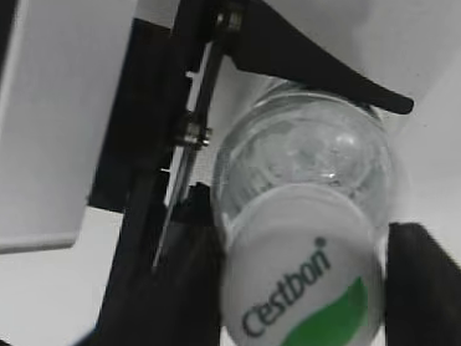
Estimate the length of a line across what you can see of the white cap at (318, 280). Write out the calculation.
Real size ~ 2.9 cm
Opposite edges: (224, 280), (382, 280)
Size in the image = 382 - 224 = 158 px
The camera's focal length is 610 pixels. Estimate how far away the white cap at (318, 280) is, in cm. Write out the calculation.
Depth = focal length * real size / size in the image = 610 * 2.9 / 158 = 11.2 cm
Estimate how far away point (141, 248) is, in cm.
21.2
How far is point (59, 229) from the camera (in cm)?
13.3
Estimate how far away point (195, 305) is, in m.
0.096
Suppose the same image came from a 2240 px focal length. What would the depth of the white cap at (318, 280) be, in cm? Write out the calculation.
Depth = focal length * real size / size in the image = 2240 * 2.9 / 158 = 41.1 cm
